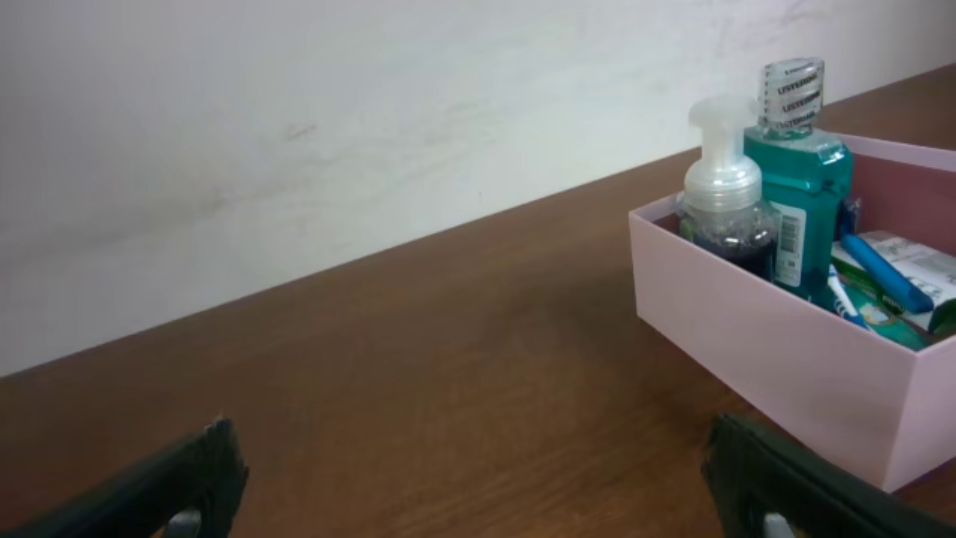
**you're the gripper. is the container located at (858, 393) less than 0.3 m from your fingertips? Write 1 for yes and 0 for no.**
1

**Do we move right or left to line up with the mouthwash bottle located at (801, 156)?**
Right

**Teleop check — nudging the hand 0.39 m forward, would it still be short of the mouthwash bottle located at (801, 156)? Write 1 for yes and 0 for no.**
0

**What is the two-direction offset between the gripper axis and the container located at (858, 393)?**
Right 0.172 m, down 0.074 m

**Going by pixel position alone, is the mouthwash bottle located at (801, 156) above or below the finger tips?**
Above

